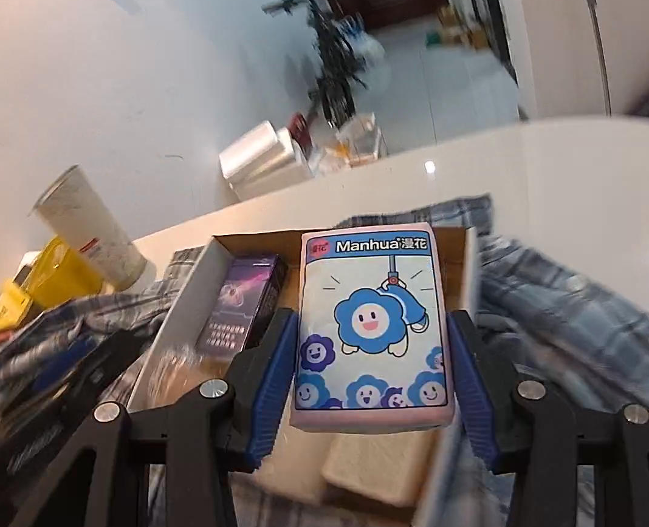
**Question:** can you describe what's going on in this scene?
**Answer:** a gripper with blue pads is around a small pack with cartoon flower characters, above an open cardboard box with a dark purple package inside. the box is on a white table with plaid fabric around it, and there's a pale cup and some yellow items off to the left. in the background there's a bike on a tiled floor near some boxes and bags.

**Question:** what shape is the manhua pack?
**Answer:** it's a rectangular block with slightly rounded corners.

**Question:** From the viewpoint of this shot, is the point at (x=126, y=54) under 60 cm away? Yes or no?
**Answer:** no

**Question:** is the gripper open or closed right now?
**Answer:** partly open, with the pack between its jaws

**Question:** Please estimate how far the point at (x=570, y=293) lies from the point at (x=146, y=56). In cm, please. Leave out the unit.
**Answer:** 136.5

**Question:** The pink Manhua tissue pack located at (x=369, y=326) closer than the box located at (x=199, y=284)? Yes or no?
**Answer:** yes

